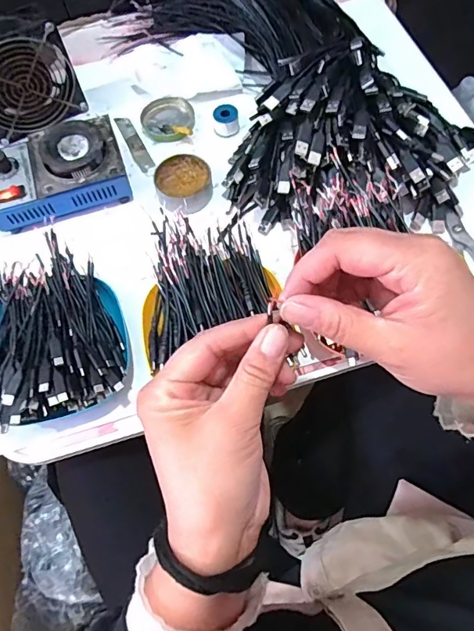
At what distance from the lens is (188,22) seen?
0.630 meters

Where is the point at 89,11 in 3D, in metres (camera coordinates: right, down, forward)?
(-0.210, -0.434, 0.659)

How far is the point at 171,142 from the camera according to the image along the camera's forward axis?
0.561 m

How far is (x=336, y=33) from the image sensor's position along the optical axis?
56.9 cm

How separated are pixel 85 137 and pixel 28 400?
0.939 ft

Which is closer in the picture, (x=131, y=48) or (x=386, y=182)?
(x=386, y=182)

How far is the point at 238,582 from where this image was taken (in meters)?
0.237

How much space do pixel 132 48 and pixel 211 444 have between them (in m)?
0.597

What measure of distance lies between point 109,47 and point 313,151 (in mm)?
369

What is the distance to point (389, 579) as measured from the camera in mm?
317

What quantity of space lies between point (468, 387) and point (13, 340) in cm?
37.3

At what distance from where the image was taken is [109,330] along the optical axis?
0.440 m

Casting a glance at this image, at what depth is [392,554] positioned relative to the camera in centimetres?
40.3

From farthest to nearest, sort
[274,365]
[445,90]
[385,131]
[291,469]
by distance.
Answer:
[291,469], [445,90], [385,131], [274,365]

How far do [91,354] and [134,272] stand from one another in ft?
0.452

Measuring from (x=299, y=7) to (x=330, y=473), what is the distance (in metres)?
0.617

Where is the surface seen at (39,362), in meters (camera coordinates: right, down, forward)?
(-0.171, 0.041, 0.401)

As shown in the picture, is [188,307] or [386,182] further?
[386,182]

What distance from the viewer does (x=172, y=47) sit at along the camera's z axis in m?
0.623

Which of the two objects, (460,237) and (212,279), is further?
(460,237)

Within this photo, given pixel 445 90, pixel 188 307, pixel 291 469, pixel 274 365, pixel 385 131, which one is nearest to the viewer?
pixel 274 365

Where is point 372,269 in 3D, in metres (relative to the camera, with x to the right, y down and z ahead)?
(0.065, -0.022, 0.222)

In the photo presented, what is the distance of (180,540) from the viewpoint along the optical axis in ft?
0.755
